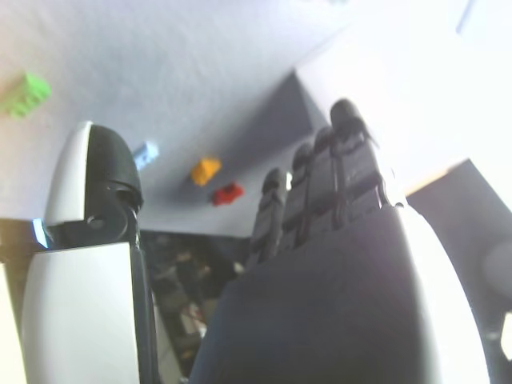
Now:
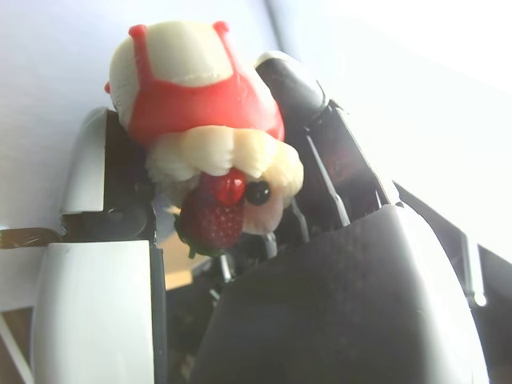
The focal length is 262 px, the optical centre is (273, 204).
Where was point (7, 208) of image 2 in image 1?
[167, 129]
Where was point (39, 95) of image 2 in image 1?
[263, 16]
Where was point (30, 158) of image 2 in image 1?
[214, 84]
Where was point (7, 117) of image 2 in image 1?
[226, 31]
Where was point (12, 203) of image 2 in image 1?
[173, 125]
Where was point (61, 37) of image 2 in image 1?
out of view
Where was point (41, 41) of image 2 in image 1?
out of view
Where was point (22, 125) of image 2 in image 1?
[231, 44]
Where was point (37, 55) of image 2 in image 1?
out of view
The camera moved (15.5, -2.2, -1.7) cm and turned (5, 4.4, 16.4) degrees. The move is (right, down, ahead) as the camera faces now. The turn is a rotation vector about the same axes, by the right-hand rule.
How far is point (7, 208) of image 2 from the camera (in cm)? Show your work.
In image 1: (167, 129)
Lens distortion: too large to triangulate
Depth by eye ≈ 29.4 cm
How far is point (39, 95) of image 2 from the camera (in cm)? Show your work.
In image 1: (263, 16)
Lens distortion: small
Corrected for the turn = (263, 16) rotated by (-5, -4.4, -16.4) degrees = (197, 59)
Shift in x = 197 - 39 = 158 px
Pixels from centre = 197 - 273 = -76 px
Depth = (focal length × move right - pixels from centre × move ahead) / shift = (262 × 15.5 - (-76) × (-1.7)) / 158 = (4061 - 129.2) / 158 = 3931.8 / 158 = 24.9 cm
